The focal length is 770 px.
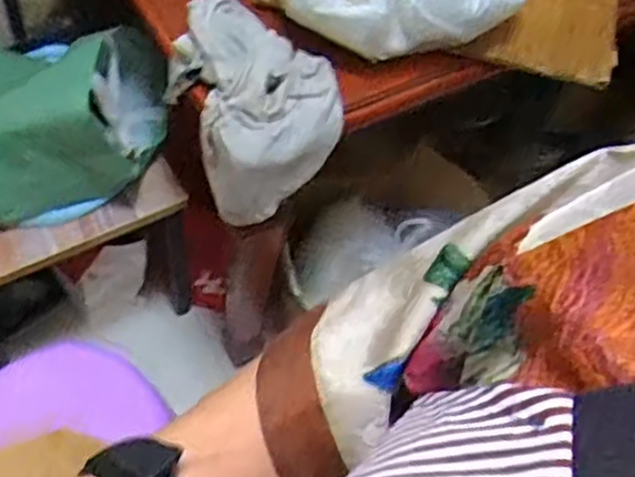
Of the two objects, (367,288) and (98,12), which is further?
(98,12)

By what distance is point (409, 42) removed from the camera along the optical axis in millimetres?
881

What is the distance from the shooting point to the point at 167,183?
1182mm

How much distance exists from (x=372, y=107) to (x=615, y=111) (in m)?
0.81

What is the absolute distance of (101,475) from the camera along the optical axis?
1.045ft

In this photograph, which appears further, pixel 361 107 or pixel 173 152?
pixel 173 152

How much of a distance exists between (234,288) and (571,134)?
2.413 ft

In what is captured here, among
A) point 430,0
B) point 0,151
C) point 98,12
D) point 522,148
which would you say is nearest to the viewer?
point 430,0

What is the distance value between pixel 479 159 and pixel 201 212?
618 millimetres

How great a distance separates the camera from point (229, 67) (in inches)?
33.75

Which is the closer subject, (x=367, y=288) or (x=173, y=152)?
(x=367, y=288)

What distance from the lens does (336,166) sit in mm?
1341

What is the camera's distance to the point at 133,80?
121.0 centimetres

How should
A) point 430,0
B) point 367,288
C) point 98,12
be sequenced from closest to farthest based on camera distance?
1. point 367,288
2. point 430,0
3. point 98,12

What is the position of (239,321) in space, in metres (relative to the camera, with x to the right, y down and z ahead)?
(-0.161, 0.168, 1.591)

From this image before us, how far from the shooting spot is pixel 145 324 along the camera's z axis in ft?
5.17

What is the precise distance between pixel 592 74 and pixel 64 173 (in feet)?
2.24

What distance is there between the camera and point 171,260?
1476 millimetres

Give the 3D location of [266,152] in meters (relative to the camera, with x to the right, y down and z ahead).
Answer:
(-0.057, -0.096, 0.857)

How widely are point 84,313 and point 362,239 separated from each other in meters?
0.63

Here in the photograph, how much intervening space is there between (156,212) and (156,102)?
196mm

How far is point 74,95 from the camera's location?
0.98 metres

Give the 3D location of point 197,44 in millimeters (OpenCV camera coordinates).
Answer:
(-136, -220, 860)
